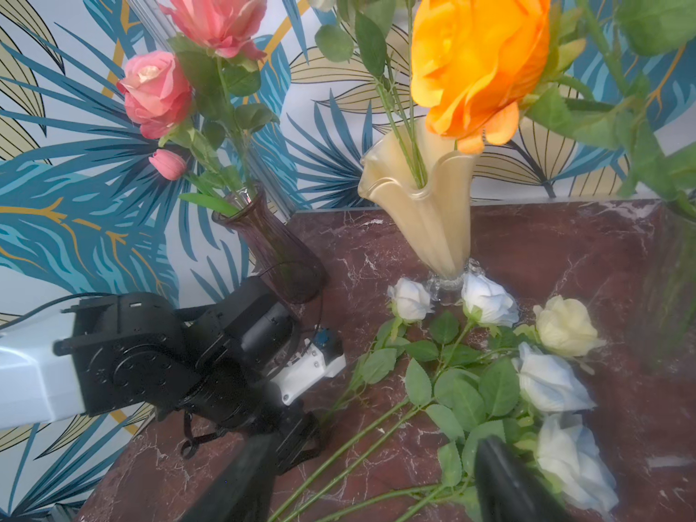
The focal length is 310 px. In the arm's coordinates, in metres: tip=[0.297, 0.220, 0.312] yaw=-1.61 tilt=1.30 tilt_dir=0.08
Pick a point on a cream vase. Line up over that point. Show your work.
Cream vase: pixel (427, 212)
Spot straight below the gripper: below the image
Gap right in the image ≈ 0.019 m
Gap up in the image ≈ 0.260 m
Image right, in the arm's axes = (cos(yaw), sin(yaw)) = (cos(-1.61), sin(-1.61)) = (-0.039, -0.999)
Image up, in the arm's axes = (-sin(yaw), cos(yaw)) = (0.999, -0.039)
Move = gap right * image right + gap up * image up = 0.019 * (-0.039, -0.999) + 0.260 * (0.999, -0.039) = (0.259, -0.029) m
New position = tip + move = (0.297, 0.220) + (0.259, -0.029) = (0.556, 0.191) m
Distance to move = sqrt(0.259^2 + (-0.029)^2) = 0.261 m
Lined up already (within 0.02 m)? 0.261 >= 0.02, so no
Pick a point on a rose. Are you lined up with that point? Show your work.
Rose: pixel (480, 51)
Spot straight below the gripper: below the image
Gap right in the image ≈ 0.067 m
Gap up in the image ≈ 0.114 m
Image right, in the arm's axes = (cos(yaw), sin(yaw)) = (cos(-1.61), sin(-1.61)) = (-0.039, -0.999)
Image up, in the arm's axes = (-sin(yaw), cos(yaw)) = (0.999, -0.039)
Move = gap right * image right + gap up * image up = 0.067 * (-0.039, -0.999) + 0.114 * (0.999, -0.039) = (0.111, -0.071) m
New position = tip + move = (0.297, 0.220) + (0.111, -0.071) = (0.408, 0.149) m
Distance to move = sqrt(0.111^2 + (-0.071)^2) = 0.132 m
Lined up (within 0.02 m)? 0.132 >= 0.02, so no
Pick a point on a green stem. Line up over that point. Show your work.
Green stem: pixel (338, 514)
Spot straight below the gripper: below the image
Gap right in the image ≈ -0.166 m
Gap up in the image ≈ 0.048 m
Image right, in the arm's axes = (cos(yaw), sin(yaw)) = (cos(-1.61), sin(-1.61)) = (-0.039, -0.999)
Image up, in the arm's axes = (-sin(yaw), cos(yaw)) = (0.999, -0.039)
Move = gap right * image right + gap up * image up = -0.166 * (-0.039, -0.999) + 0.048 * (0.999, -0.039) = (0.054, 0.164) m
New position = tip + move = (0.297, 0.220) + (0.054, 0.164) = (0.351, 0.384) m
Distance to move = sqrt(0.054^2 + 0.164^2) = 0.173 m
Lined up already (within 0.02 m)? 0.173 >= 0.02, so no
